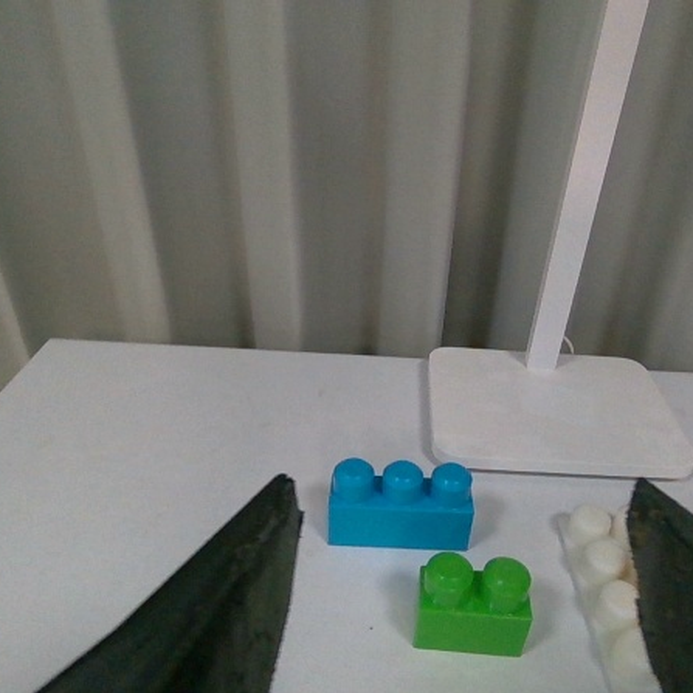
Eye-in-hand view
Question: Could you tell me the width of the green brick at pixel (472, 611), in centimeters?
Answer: ~6.3 cm

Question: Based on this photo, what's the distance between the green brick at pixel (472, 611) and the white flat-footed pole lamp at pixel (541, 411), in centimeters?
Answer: ~24.9 cm

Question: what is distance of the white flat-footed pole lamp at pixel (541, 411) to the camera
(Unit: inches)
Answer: ~21.9 in

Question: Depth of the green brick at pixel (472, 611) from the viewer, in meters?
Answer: ~0.347 m

